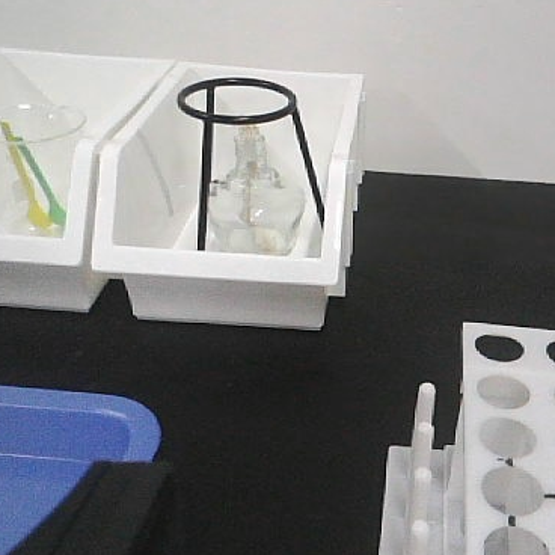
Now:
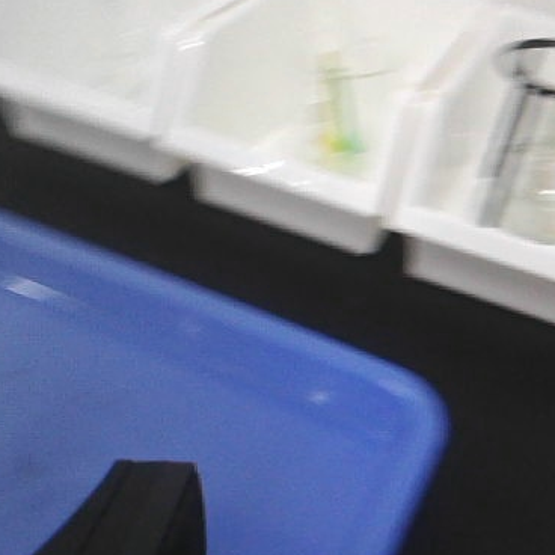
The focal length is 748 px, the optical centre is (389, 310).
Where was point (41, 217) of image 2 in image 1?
out of view
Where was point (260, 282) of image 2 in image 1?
out of view
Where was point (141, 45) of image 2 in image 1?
out of view
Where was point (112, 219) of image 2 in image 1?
out of view
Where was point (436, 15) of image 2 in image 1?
[117, 84]
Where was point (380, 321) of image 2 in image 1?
[110, 364]
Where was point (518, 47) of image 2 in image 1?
[191, 94]
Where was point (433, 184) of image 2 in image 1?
[126, 222]
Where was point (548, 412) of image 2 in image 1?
[284, 400]
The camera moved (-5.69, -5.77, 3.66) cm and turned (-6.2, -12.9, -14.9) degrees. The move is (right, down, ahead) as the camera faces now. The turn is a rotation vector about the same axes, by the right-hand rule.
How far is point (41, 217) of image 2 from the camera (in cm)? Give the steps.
Match in image 1: out of view, so can't triangulate
Depth ~ 49.5 cm
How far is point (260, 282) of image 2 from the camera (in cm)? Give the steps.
Match in image 1: out of view, so can't triangulate
Depth ~ 47.4 cm
